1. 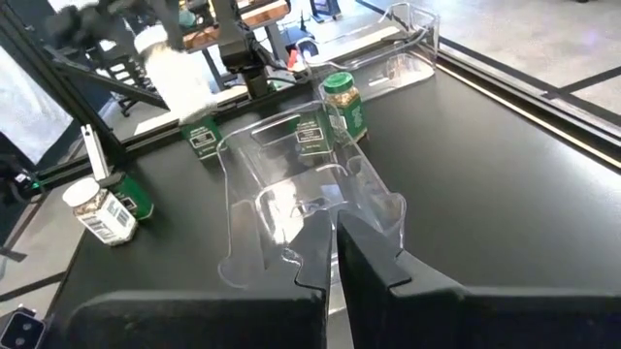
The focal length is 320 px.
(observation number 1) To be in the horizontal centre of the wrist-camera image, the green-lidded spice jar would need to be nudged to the right.
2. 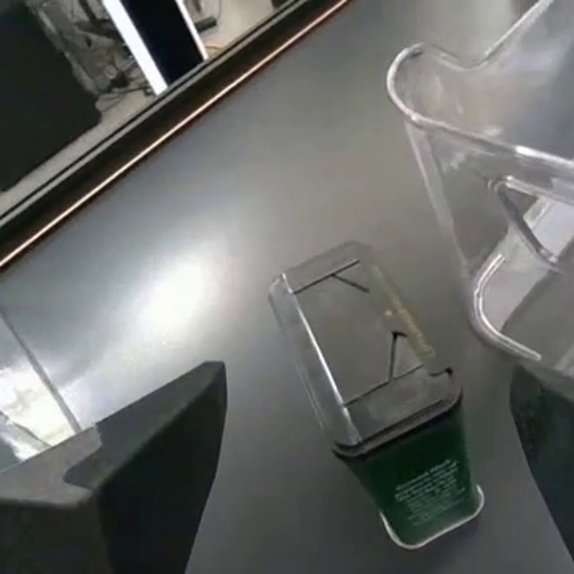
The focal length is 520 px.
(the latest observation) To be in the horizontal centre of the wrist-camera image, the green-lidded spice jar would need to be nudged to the left.
